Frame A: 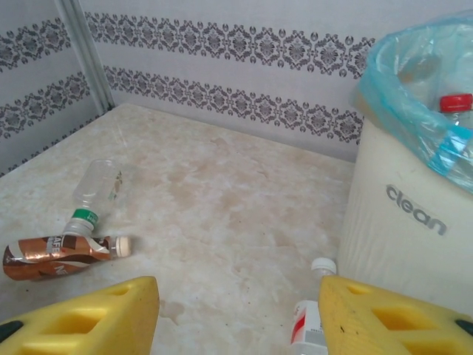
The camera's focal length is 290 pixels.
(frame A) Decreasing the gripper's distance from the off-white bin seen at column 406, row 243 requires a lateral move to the right.
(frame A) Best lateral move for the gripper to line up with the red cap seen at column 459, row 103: right.
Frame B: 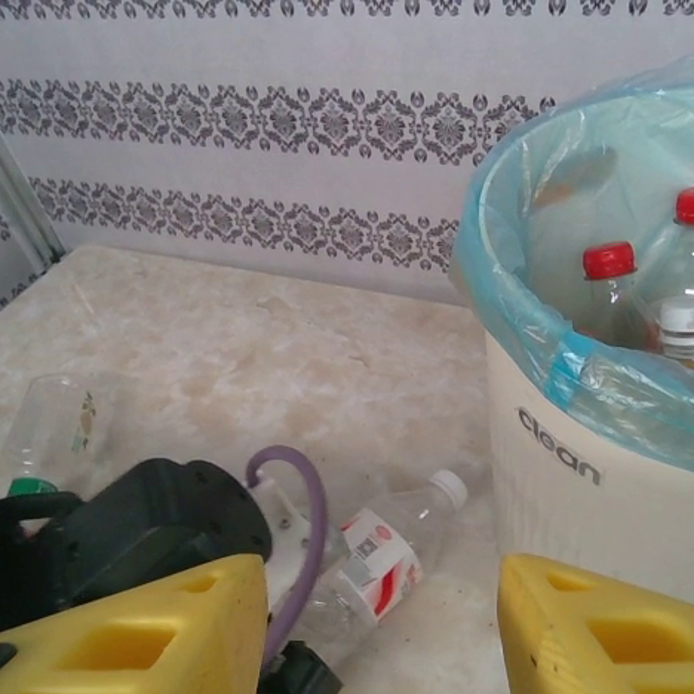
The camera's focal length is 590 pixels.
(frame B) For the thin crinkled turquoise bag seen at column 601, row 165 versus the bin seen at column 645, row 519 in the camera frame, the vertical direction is up.
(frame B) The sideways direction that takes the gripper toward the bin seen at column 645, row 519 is right.
